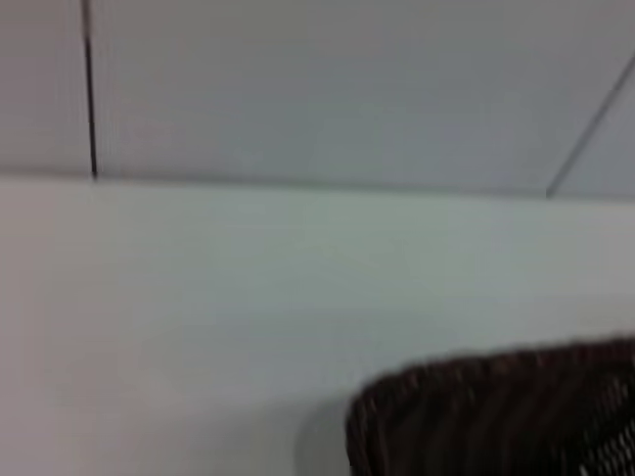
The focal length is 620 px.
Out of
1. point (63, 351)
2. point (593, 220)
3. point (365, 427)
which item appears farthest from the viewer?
point (593, 220)

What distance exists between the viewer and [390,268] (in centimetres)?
49.5

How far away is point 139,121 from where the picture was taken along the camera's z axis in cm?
47.3

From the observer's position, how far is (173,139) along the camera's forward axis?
1.604ft

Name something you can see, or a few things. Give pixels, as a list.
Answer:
- brown basket (501, 422)

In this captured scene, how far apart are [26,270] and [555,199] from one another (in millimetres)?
463

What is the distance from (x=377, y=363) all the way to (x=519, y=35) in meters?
0.265

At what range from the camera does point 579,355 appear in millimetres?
335

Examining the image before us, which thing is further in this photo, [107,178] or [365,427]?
[107,178]

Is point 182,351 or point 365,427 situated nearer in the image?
point 365,427

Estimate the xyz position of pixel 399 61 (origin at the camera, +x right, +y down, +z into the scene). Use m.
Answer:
(0.061, -0.133, 0.472)

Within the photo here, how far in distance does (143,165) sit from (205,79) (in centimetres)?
9.4

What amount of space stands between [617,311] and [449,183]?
6.83 inches

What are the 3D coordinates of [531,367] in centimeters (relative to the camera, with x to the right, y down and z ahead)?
(11.0, 6.7, 32.4)

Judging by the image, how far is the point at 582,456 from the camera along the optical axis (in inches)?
15.60

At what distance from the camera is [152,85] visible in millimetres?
453

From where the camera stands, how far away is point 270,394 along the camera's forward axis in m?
0.402

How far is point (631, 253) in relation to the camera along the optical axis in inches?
22.23
